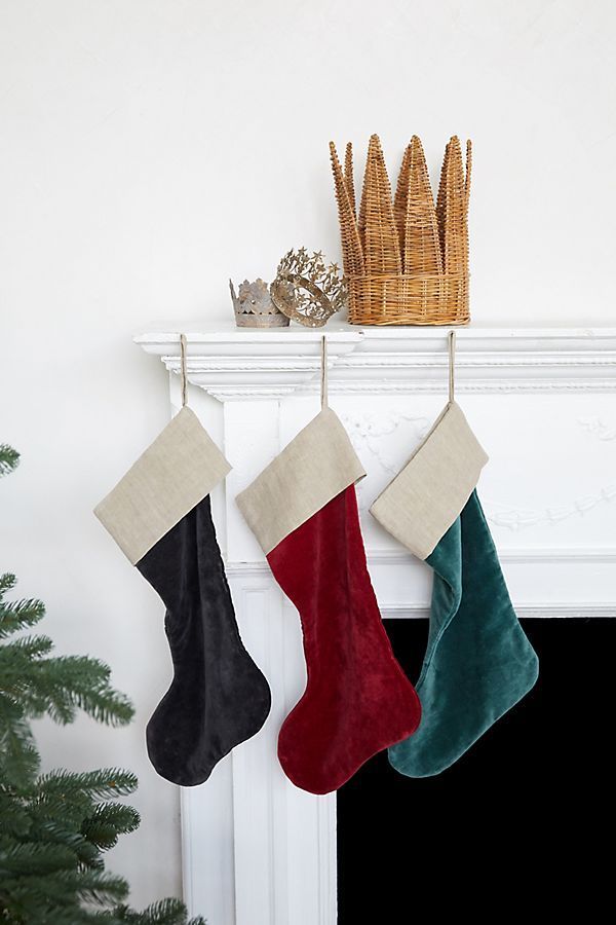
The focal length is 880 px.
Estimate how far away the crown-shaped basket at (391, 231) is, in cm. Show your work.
Opposite edges: (414, 135), (414, 326)
True span ≈ 25.1 cm
Span in pixels = 326 − 135 = 191 px
Depth = focal length × true span ÷ span in pixels = 880 × 25.1 ÷ 191 = 115.6 cm
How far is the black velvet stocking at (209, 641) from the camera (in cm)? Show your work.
Opposite edges: (195, 507), (209, 776)
True span ≈ 36.1 cm
Span in pixels = √((209 − 195)² + (776 − 507)²) = 269 px
Depth = focal length × true span ÷ span in pixels = 880 × 36.1 ÷ 269 = 118.1 cm
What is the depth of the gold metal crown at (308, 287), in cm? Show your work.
Opposite edges: (304, 248), (304, 326)
True span ≈ 10.2 cm
Span in pixels = 326 − 248 = 78 px
Depth = focal length × true span ÷ span in pixels = 880 × 10.2 ÷ 78 = 115.1 cm
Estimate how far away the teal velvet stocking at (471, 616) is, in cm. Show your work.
Opposite edges: (475, 490), (414, 778)
True span ≈ 40.8 cm
Span in pixels = √((475 − 414)² + (778 − 490)²) = 294 px
Depth = focal length × true span ÷ span in pixels = 880 × 40.8 ÷ 294 = 122.1 cm
